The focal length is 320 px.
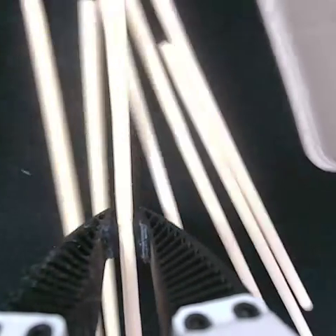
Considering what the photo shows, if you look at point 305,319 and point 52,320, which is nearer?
point 52,320

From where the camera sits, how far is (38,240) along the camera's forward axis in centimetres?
13.9

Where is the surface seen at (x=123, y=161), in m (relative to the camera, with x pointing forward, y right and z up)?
(0.123, -0.017, 0.003)

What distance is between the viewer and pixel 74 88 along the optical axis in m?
0.122

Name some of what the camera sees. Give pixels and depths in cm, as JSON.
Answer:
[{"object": "single chopstick", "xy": [118, 140], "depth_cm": 12.1}]

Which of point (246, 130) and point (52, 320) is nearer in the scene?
point (52, 320)

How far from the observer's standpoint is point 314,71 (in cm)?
12.3

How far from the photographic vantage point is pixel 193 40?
12.6cm

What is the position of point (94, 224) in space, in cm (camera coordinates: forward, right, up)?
(11.5, -2.7, -2.1)

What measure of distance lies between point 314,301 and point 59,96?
0.555 ft

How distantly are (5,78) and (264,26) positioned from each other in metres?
0.104

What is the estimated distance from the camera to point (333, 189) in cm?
16.1

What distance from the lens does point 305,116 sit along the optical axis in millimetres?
142

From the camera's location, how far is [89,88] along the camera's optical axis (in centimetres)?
12.3

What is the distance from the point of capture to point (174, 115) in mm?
133

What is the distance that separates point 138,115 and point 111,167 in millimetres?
25

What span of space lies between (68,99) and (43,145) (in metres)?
0.022

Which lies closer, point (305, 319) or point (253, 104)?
point (253, 104)
